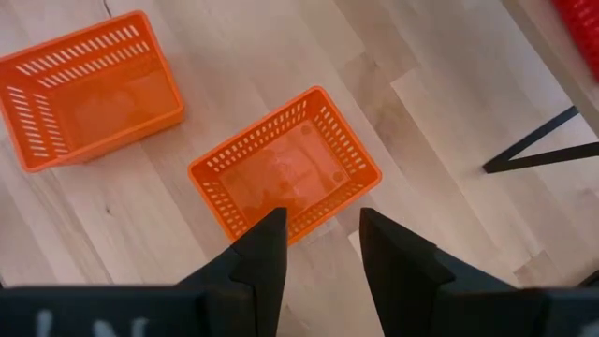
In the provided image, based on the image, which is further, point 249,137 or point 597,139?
point 597,139

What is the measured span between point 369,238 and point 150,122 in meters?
0.252

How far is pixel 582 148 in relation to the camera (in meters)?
0.237

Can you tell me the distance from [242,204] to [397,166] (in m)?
0.182

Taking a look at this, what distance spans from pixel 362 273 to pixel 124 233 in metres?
0.264

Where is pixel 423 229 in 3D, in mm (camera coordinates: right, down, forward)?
(143, 70, 346)

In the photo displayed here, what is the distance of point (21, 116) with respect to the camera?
0.926 feet

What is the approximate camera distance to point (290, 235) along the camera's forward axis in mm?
289

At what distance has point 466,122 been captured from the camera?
0.356m

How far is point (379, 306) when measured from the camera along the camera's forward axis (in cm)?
8.7

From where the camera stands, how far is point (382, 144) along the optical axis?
0.353 meters

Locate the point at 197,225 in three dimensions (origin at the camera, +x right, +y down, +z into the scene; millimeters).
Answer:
(-111, 62, 332)

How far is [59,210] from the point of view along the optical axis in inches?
12.73

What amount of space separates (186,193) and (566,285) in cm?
44.3

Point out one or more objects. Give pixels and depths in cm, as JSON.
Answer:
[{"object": "orange basket", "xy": [285, 178], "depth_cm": 34.3}]

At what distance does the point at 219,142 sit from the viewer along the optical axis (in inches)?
13.40
